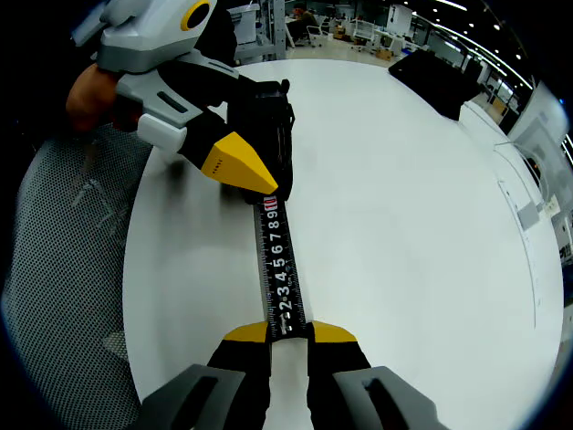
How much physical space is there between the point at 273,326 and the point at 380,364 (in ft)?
0.294

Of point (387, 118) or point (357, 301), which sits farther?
point (387, 118)

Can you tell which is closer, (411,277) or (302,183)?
(411,277)

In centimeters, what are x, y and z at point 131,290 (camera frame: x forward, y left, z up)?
(13.3, 15.3, -7.1)

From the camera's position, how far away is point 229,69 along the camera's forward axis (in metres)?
0.151

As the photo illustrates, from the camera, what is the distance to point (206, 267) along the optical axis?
0.147 m

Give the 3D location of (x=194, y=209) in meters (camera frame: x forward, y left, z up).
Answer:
(0.177, 0.091, 0.006)

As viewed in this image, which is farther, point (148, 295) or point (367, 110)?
point (367, 110)

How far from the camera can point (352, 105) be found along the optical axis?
0.257 metres

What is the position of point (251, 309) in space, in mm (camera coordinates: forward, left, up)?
(129, 26, -70)

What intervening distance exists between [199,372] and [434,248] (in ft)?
0.639

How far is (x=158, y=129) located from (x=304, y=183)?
0.134m

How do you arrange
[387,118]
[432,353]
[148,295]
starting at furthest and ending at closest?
[387,118] > [148,295] > [432,353]

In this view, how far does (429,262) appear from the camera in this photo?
134 mm

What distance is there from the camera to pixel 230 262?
5.85 inches

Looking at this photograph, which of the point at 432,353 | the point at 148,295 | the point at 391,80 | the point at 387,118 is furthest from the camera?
the point at 391,80

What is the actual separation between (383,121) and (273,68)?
31.7 cm

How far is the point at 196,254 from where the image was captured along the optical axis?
153 mm

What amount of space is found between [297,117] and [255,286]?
0.217 m

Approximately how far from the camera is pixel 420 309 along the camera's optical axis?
0.116m

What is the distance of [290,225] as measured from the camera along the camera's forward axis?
0.161m

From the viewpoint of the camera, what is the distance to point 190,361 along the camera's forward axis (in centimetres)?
10.5

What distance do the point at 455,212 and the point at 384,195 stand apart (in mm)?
99
